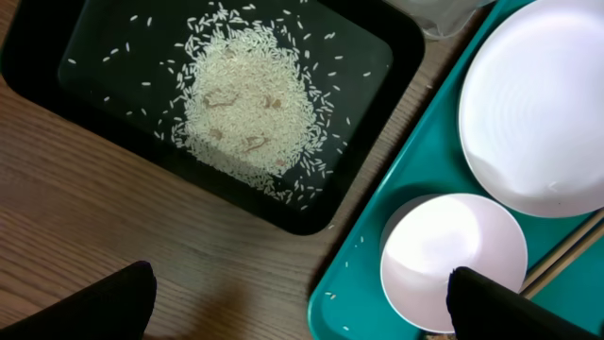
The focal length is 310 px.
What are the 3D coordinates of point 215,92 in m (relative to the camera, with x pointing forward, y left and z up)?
(0.253, 0.072, 0.065)

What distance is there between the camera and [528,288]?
301 mm

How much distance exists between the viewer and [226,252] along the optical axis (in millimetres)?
290

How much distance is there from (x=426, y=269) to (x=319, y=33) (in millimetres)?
236

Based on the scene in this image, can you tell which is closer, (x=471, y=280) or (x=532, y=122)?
(x=471, y=280)

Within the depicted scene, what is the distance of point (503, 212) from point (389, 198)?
0.298 feet

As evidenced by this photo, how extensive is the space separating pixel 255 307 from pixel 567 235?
312 mm

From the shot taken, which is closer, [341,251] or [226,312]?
[341,251]

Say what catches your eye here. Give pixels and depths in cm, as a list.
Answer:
- black tray (372, 61): 26.3 cm
- rice (247, 112): 25.7 cm

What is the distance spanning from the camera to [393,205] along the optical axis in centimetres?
28.4

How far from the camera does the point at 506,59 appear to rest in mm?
258

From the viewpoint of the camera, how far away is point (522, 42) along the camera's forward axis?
25.4 cm

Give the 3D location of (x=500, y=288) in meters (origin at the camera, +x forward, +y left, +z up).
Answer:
(0.076, -0.050, -0.030)

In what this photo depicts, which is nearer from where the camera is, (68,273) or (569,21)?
(569,21)

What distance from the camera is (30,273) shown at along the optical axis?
0.289 metres

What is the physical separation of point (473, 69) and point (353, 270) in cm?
20.6

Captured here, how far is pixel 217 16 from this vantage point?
253 mm

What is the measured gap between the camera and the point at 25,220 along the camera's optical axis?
0.280 metres
